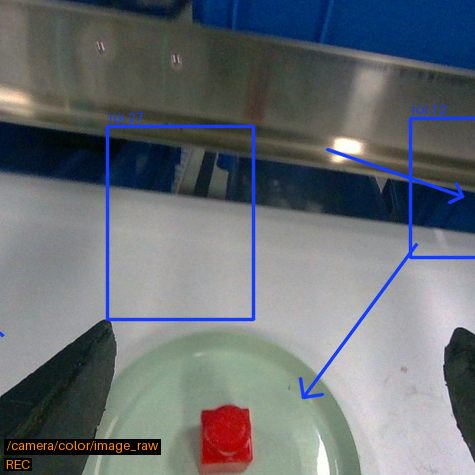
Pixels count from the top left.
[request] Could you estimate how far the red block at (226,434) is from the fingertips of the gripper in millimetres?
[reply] Around 155 millimeters to the red block at (226,434).
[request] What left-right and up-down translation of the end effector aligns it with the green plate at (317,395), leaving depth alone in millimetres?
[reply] 43 millimeters to the right and 174 millimeters down should do it.
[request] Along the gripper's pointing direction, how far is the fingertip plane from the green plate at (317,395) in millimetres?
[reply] Roughly 125 millimeters ahead of the tips.
